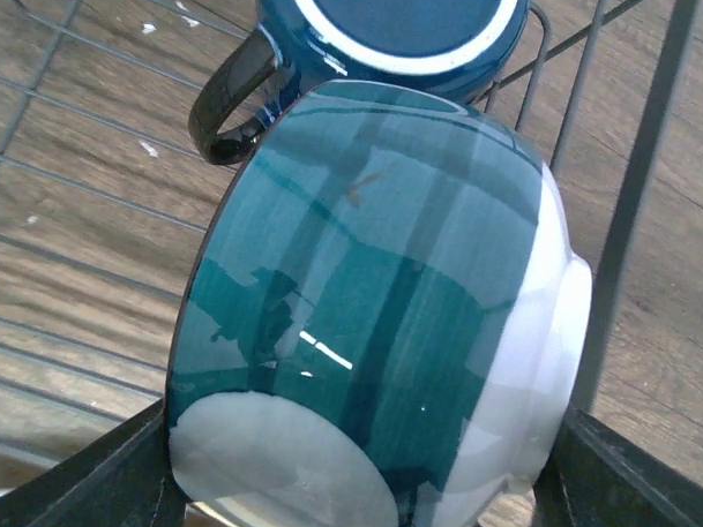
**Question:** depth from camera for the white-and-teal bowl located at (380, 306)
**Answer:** 2.5 inches.

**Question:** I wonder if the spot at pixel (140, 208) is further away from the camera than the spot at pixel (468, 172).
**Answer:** Yes.

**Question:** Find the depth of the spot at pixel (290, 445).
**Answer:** 2.6 inches.

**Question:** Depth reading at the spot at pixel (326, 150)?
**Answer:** 2.9 inches.

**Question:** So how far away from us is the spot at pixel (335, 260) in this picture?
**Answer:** 2.6 inches.

